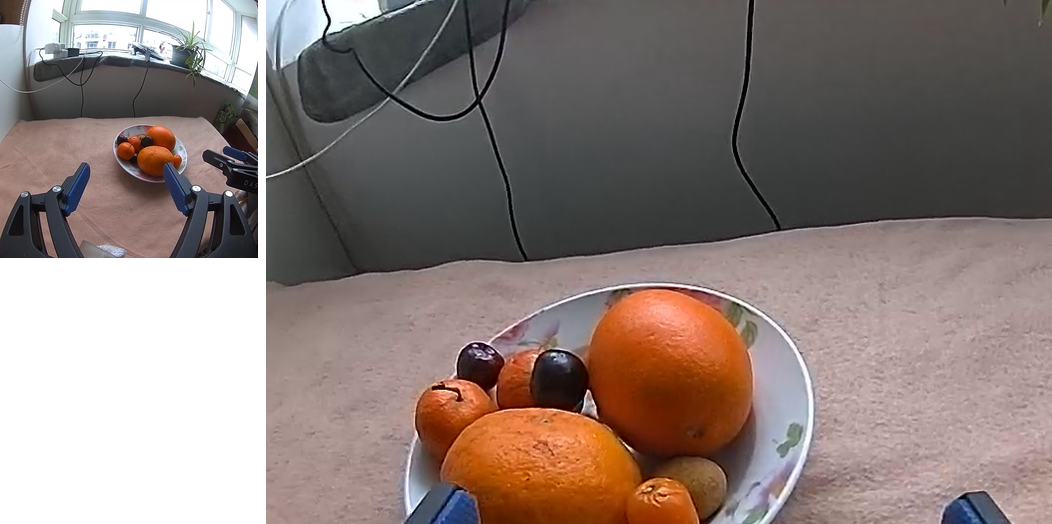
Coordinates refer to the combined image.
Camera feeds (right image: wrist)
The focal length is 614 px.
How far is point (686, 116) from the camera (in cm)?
47.8
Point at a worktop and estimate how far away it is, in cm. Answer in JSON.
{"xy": [1050, 395], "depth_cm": 24.5}
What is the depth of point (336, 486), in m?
0.285
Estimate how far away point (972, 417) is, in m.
0.246
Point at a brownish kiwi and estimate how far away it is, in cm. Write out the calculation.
Pixel: (692, 481)
Endpoints: (673, 459), (721, 506)
Size in the image = √((721 - 673)² + (506 - 459)²) = 67 px
True size ≈ 2.5 cm
Distance from the camera = focal length · true size / size in the image = 614 · 2.5 / 67 = 22.9 cm
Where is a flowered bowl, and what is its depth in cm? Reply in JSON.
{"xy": [781, 437], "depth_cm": 23.0}
